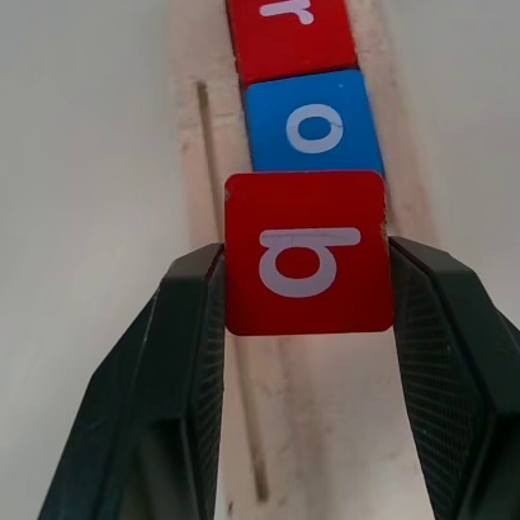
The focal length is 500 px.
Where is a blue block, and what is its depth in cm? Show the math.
Location: (310, 123)
Endpoints: (248, 136), (372, 120)
Apparent size = sqrt((372 - 248)**2 + (136 - 120)**2) = 125 px
True size ~ 3.3 cm
Distance from the camera = focal length * true size / apparent size = 500 * 3.3 / 125 = 13.2 cm
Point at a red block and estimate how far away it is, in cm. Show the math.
Location: (305, 234)
Endpoints: (226, 254), (387, 252)
Apparent size = sqrt((387 - 226)**2 + (254 - 252)**2) = 161 px
True size ~ 3.1 cm
Distance from the camera = focal length * true size / apparent size = 500 * 3.1 / 161 = 9.6 cm
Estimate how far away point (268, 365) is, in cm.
12.2
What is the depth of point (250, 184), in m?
0.101
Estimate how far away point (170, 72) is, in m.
0.148
